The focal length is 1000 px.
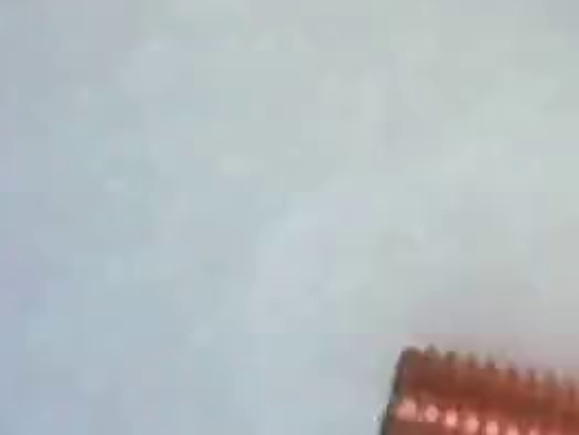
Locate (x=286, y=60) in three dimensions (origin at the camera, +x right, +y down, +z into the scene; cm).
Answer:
(-0.1, -2.5, 16.3)

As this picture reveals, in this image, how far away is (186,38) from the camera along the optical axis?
165mm

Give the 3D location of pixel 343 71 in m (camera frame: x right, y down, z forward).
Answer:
(0.009, -0.024, 0.162)

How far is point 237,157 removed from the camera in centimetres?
16.2

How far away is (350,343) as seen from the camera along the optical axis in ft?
0.517

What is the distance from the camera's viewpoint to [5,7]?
16.8 cm

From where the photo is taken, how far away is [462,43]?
160mm

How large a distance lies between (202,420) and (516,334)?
4.9 centimetres

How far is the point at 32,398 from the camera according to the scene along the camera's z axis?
162 mm

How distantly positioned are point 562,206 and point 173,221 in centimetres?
6.1

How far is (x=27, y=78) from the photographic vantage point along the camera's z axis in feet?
0.547

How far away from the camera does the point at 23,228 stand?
0.541 ft

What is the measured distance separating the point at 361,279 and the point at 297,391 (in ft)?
0.064

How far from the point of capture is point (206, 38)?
0.164m

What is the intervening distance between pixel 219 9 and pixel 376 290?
0.172 feet

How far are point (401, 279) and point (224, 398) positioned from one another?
3.2 centimetres

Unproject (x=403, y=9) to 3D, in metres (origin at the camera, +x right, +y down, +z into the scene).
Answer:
(0.018, -0.034, 0.161)
